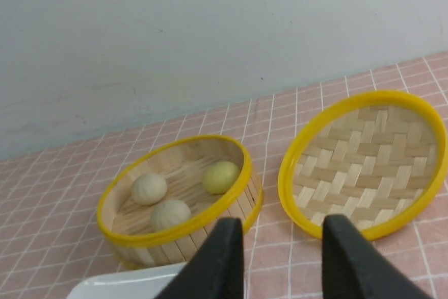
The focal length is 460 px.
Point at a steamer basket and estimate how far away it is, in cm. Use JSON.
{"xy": [146, 249], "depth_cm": 56.6}
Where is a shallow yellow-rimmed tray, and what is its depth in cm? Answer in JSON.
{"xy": [364, 170], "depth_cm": 60.4}
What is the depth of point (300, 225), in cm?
56.9
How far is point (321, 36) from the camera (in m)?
0.867
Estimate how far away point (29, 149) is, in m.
1.098
